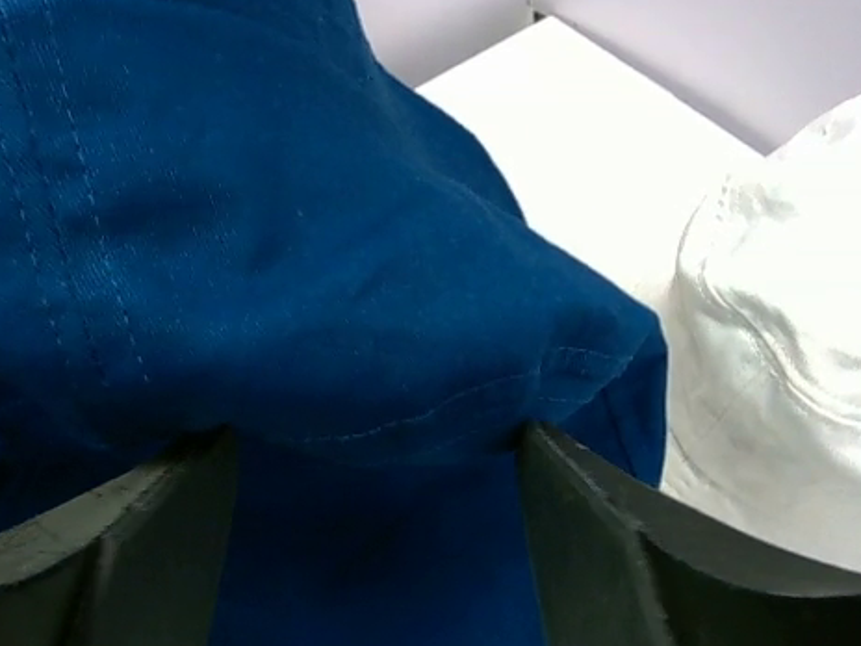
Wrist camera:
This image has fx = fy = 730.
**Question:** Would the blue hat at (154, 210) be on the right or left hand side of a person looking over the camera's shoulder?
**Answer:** Left.

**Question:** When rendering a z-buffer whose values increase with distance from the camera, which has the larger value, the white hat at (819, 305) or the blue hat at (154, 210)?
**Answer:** The white hat.

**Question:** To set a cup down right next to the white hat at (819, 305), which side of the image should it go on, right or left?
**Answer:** Right.

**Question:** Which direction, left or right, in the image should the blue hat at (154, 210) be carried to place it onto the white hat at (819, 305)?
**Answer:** Right.

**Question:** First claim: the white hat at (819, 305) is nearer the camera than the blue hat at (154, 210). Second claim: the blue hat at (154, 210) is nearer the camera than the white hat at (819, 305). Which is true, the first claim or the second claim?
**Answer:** The second claim.

